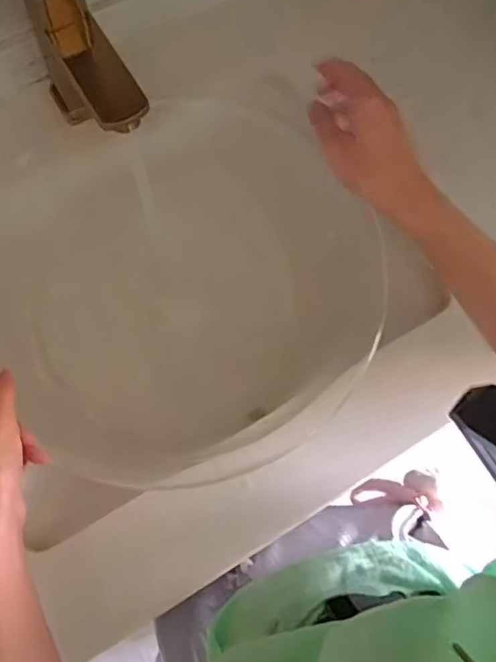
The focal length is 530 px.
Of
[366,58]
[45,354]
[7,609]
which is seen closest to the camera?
[7,609]

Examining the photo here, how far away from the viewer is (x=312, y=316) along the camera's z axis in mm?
482

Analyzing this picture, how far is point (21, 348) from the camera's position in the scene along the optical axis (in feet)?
1.572

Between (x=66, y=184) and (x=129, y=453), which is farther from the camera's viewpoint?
(x=66, y=184)

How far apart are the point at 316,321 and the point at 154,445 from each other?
0.179 meters

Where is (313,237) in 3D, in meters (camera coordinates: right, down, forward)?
(0.060, -0.089, 0.500)

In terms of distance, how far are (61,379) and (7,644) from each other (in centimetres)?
22.4

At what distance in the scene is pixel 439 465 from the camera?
1.949 feet

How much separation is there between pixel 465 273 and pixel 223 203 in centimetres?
24.7

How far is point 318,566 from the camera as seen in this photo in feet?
1.356

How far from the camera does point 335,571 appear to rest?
413 millimetres

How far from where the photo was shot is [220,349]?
0.495 m

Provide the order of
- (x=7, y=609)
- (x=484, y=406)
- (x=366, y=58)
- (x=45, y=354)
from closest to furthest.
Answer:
(x=7, y=609), (x=484, y=406), (x=45, y=354), (x=366, y=58)

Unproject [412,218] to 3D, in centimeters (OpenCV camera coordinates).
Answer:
(11.3, -8.0, 37.8)

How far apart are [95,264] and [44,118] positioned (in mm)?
160

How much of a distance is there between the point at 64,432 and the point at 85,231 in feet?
0.661

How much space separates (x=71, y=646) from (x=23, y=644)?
126 millimetres

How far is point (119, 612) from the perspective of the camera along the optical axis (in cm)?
43.6

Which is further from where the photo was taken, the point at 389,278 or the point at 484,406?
the point at 389,278

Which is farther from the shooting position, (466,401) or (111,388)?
(111,388)

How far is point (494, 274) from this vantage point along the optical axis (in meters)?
0.360

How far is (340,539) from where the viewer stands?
478mm

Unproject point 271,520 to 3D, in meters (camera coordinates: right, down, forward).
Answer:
(0.018, 0.159, 0.468)
